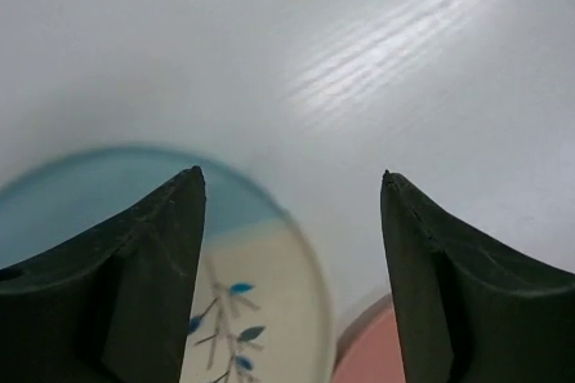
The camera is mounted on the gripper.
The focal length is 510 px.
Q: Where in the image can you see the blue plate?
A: <275, 326>
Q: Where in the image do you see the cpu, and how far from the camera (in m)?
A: I don't see any cpu in this image.
